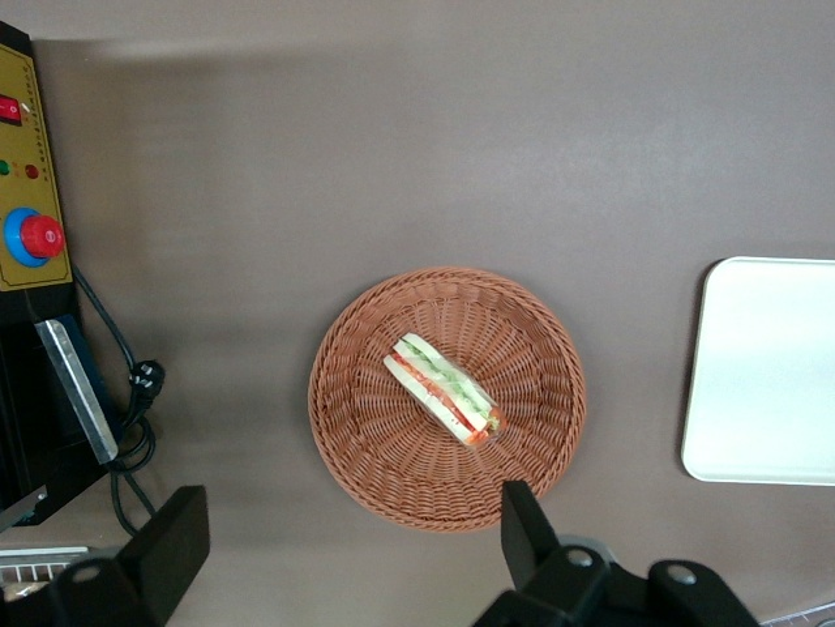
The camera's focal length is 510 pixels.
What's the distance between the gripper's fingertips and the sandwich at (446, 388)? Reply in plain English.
The separation between the fingertips and the sandwich at (446, 388) measures 326mm.

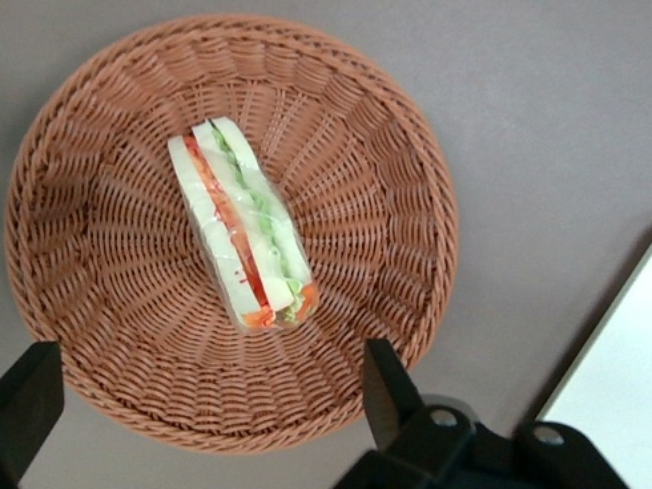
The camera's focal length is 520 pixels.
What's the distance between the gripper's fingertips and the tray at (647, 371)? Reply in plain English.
The separation between the fingertips and the tray at (647, 371) measures 402mm.

